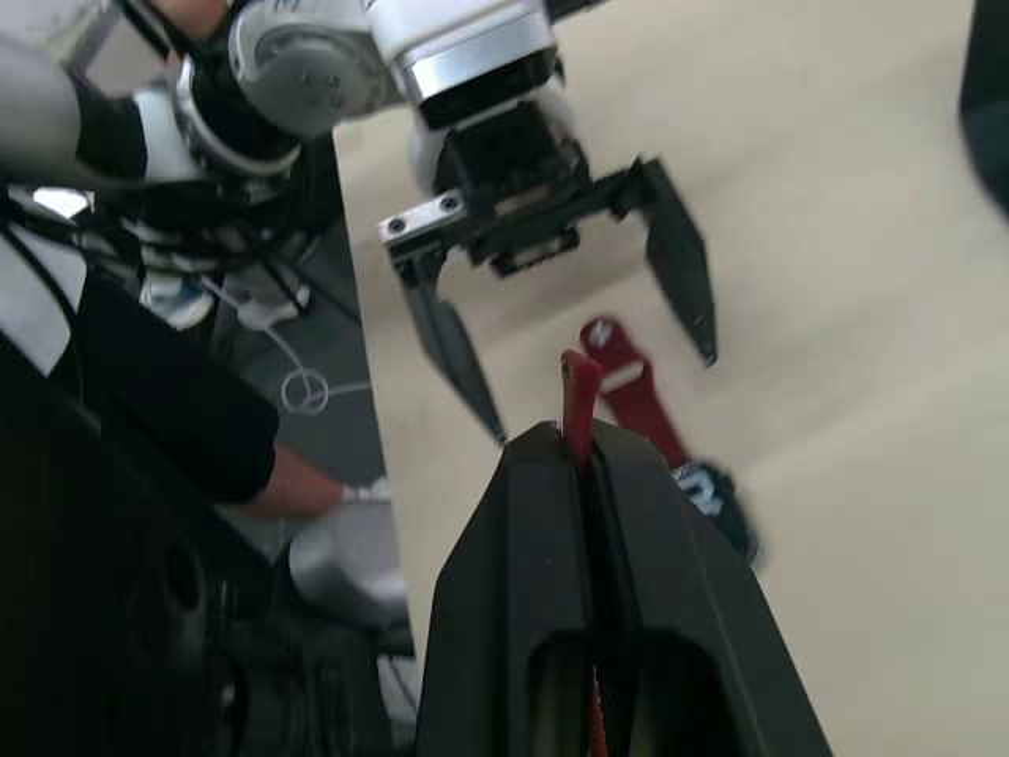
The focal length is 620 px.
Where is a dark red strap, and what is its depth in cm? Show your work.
Position in the image: (636, 406)
Edge pixels: (608, 404), (653, 385)
Size in the image = √((653 − 608)² + (404 − 385)²) = 49 px
True size ≈ 1.9 cm
Distance from the camera = focal length × true size / size in the image = 620 × 1.9 / 49 = 24.0 cm
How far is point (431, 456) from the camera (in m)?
0.280
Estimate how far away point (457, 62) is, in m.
0.178
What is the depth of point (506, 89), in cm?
19.4
